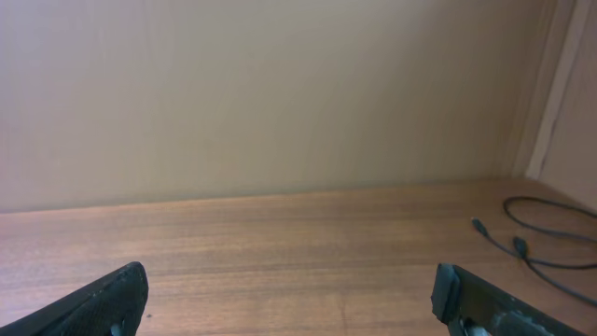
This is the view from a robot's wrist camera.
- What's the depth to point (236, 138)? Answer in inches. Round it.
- Looks like 24 in.
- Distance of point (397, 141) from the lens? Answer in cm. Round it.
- About 64 cm.
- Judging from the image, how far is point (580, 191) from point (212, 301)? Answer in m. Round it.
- Somewhere around 0.68 m.
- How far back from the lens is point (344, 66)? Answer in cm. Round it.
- I'd say 57 cm.
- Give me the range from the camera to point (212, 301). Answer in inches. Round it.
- Point (212, 301) sits about 15 in away.
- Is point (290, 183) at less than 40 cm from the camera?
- nope
